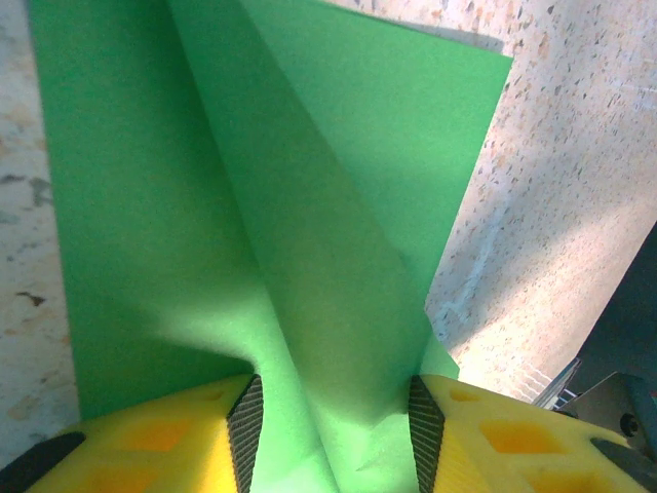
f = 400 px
Distance of the spot at (594, 134) from the lens?
A: 177 millimetres B: 352 millimetres
Answer: A
The spot at (513, 302) vs the spot at (311, 134): is the first one nearer the camera?
A: Yes B: No
Answer: B
For the log: distance between the spot at (594, 134) and the spot at (363, 353)?
A: 158 millimetres B: 245 millimetres C: 589 millimetres D: 380 millimetres
Answer: A
